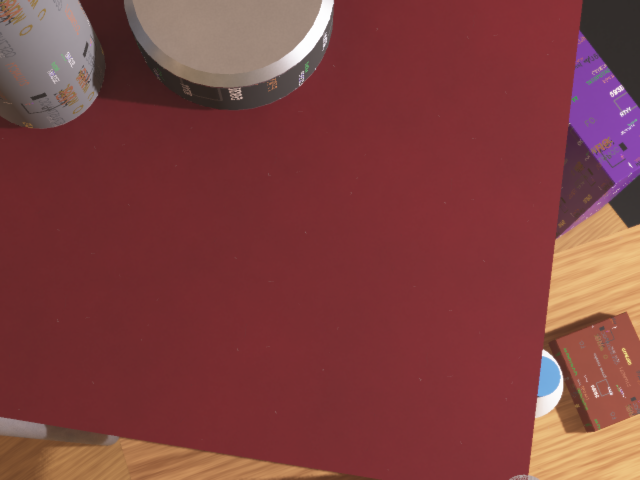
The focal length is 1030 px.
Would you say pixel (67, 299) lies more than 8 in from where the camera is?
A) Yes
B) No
A)
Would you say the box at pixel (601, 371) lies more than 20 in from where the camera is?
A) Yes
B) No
A)
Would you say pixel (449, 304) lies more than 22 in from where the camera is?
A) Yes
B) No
B)
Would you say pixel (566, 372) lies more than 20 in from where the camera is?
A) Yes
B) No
A)
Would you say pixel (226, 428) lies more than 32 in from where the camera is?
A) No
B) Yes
A)
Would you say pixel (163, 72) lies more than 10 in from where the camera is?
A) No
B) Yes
B)
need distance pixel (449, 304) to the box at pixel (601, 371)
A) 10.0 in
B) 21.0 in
B)
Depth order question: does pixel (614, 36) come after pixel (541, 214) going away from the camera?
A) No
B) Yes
B)
